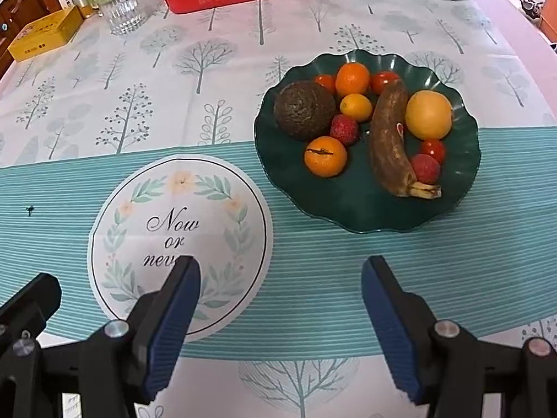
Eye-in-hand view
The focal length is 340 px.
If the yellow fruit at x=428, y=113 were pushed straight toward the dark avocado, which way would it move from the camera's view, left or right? Left.
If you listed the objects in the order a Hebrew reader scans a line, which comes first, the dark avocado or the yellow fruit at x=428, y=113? The yellow fruit.
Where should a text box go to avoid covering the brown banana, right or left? Left.
